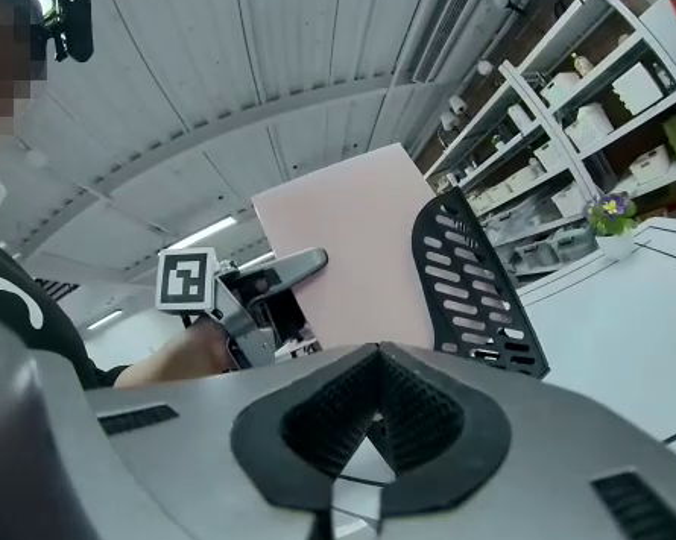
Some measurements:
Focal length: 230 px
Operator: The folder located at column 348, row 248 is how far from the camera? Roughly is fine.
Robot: 0.3 metres
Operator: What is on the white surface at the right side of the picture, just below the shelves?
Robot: It is a small potted plant with purple and yellow flowers.
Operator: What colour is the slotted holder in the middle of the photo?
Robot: The slotted holder is black.
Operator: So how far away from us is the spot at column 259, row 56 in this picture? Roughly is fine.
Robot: 1.4 metres
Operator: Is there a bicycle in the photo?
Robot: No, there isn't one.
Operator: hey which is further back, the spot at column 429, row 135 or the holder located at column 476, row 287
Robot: the spot at column 429, row 135
